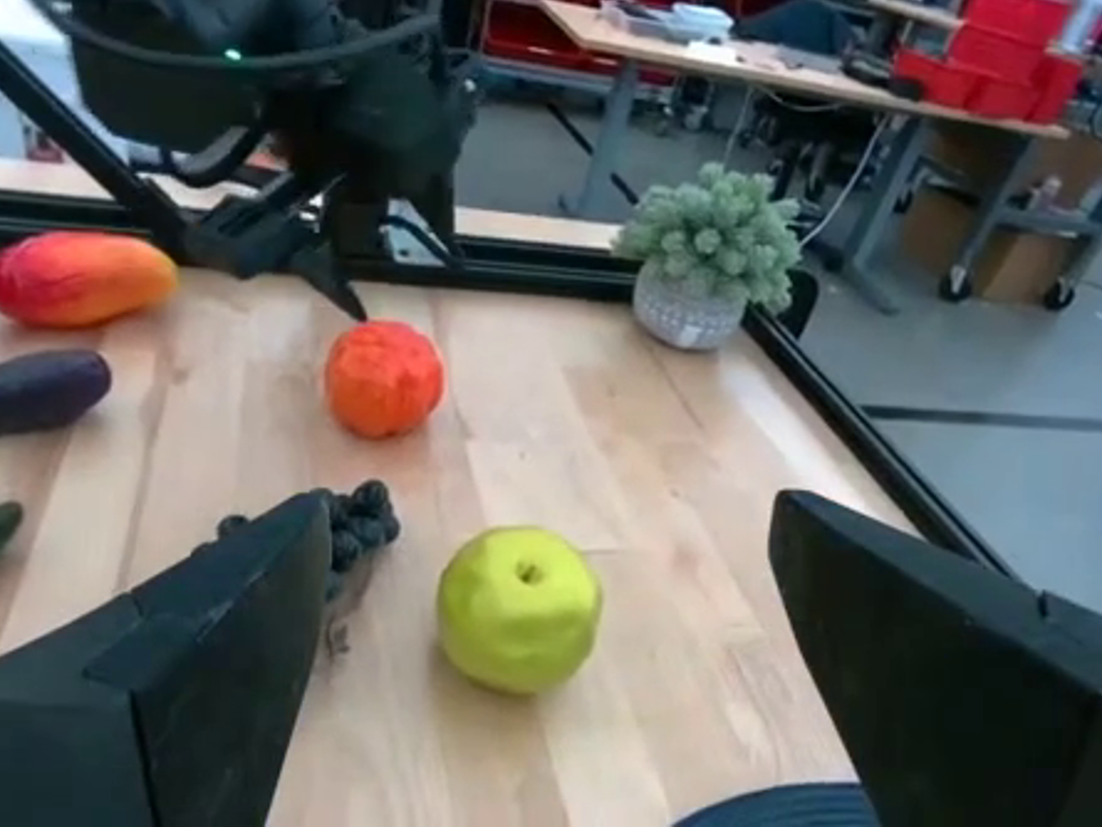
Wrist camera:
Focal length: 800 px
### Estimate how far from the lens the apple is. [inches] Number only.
13.5

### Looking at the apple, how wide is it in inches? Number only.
2.8

